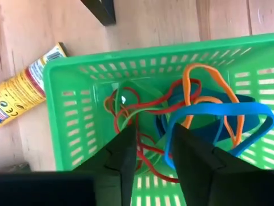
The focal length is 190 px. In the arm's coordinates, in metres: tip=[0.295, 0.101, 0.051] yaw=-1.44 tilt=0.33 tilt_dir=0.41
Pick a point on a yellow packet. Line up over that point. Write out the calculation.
Yellow packet: pixel (12, 94)
Where the gripper would land: (158, 125)
Gap right in the picture ≈ -0.120 m
Gap up in the picture ≈ 0.024 m
Picture right, in the arm's axes = (cos(yaw), sin(yaw)) = (cos(-1.44), sin(-1.44)) = (0.130, -0.991)
Picture up, in the arm's axes = (-sin(yaw), cos(yaw)) = (0.991, 0.130)
Move = gap right × picture right + gap up × picture up = -0.120 × (0.130, -0.991) + 0.024 × (0.991, 0.130) = (0.008, 0.122) m
Goal = tip + move = (0.295, 0.101) + (0.008, 0.122) = (0.303, 0.223) m
Length of the move = √(0.008² + 0.122²) = 0.122 m
Lined up already (within 0.02 m)? 0.122 ≥ 0.02, so no
